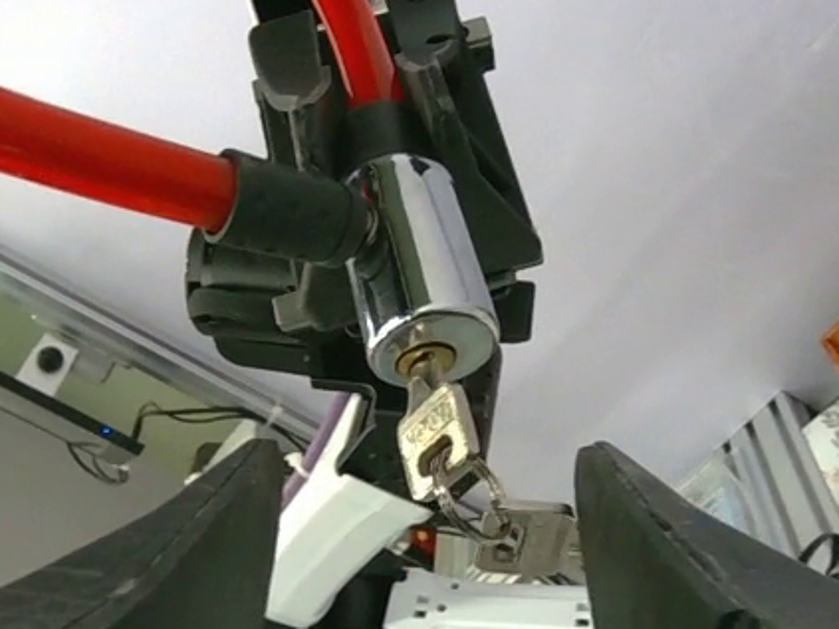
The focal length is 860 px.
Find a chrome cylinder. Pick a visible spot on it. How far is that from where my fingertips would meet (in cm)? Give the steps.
Where the fingertips would meet: at (429, 453), depth ≈ 14.9 cm
Chrome cylinder: at (417, 282), depth ≈ 15.1 cm
Ahead = object depth - fingertip depth = 15.1 - 14.9 = 0.2 cm
Right of the fingertips ≈ -0.2 cm
Down from the fingertips ≈ -3.0 cm
Total distance = sqrt(ahead^2 + right^2 + down^2) = sqrt(0.2^2 + (-0.2)^2 + (-3.0)^2) = 3.0 cm
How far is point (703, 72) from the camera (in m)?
0.627
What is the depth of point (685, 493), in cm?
83.9
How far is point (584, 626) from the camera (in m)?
0.512
